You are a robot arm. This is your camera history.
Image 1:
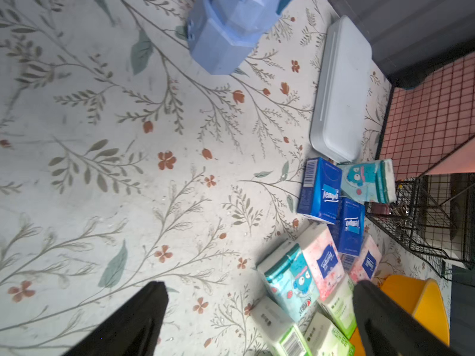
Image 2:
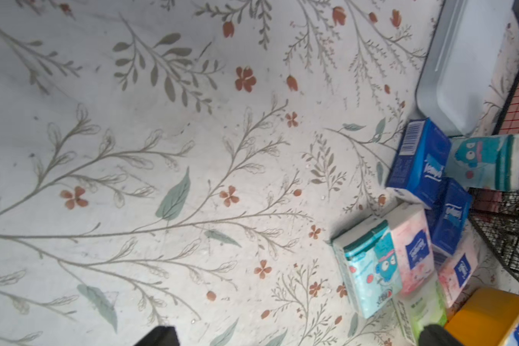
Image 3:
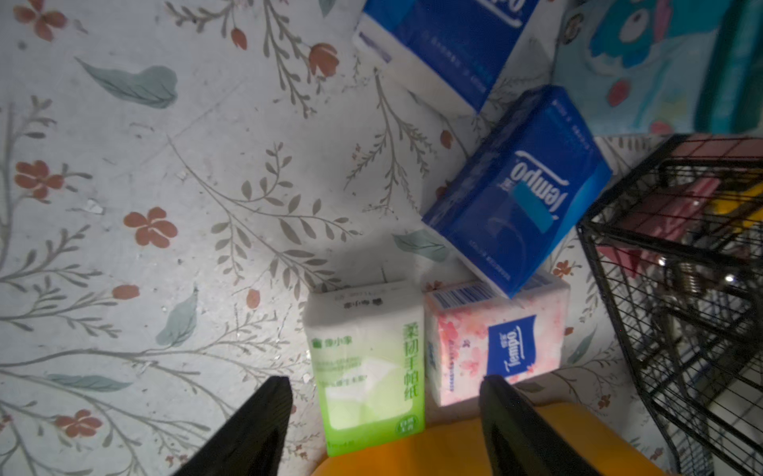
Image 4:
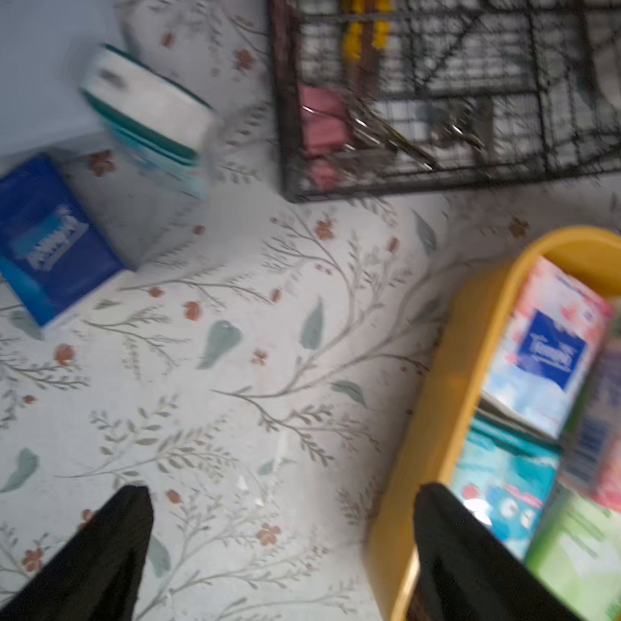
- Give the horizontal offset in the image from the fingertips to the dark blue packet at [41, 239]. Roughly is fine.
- 5 inches to the left
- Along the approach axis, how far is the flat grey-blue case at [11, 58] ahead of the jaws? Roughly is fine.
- about 6 inches
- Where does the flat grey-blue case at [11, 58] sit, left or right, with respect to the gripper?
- left
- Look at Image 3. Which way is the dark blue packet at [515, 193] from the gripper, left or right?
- right
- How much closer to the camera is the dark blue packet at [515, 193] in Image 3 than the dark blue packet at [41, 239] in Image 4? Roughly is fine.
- 3 inches
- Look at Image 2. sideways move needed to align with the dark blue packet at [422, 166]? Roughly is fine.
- 5 inches to the right
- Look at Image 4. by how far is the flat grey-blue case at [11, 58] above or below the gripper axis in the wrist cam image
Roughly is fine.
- 4 inches up
